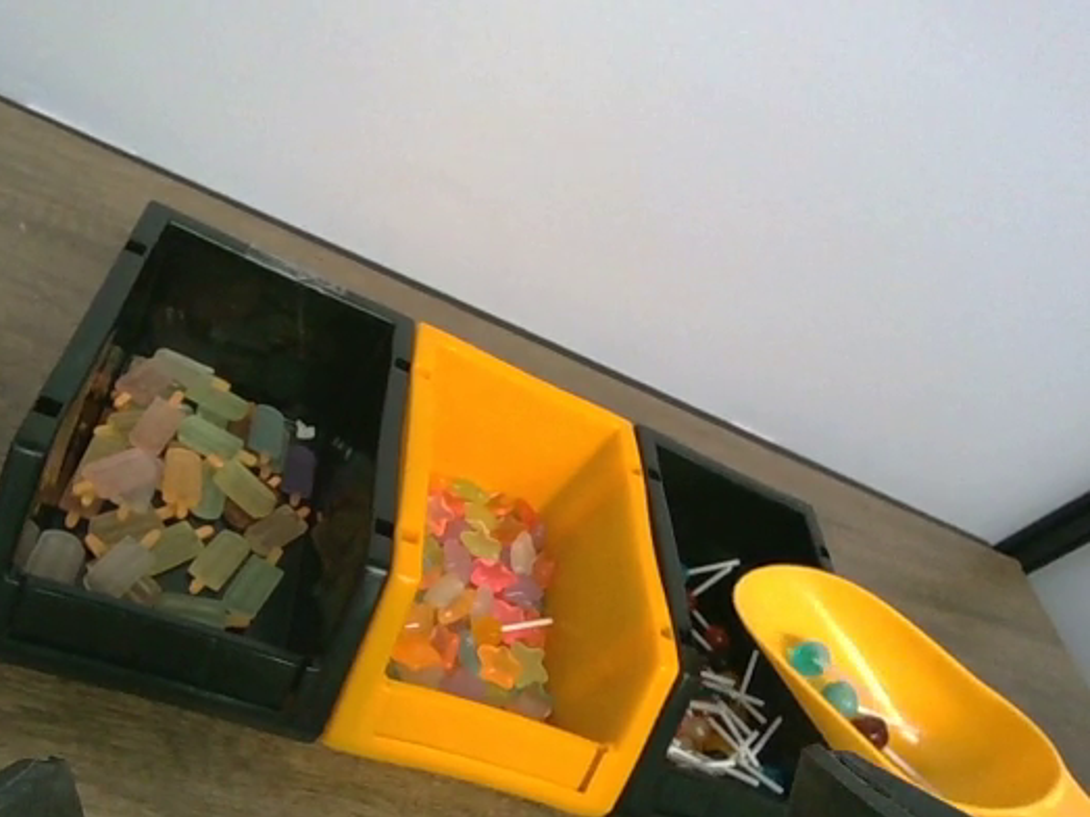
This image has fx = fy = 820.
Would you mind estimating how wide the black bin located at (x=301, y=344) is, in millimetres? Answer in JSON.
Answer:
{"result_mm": 119}
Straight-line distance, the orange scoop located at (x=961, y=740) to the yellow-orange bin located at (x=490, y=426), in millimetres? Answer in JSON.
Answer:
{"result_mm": 228}
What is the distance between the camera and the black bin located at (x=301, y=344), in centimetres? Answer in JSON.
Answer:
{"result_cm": 36.6}
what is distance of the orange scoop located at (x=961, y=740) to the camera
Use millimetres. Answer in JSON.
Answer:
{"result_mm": 292}
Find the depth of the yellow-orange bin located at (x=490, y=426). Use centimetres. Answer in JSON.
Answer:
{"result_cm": 39.2}
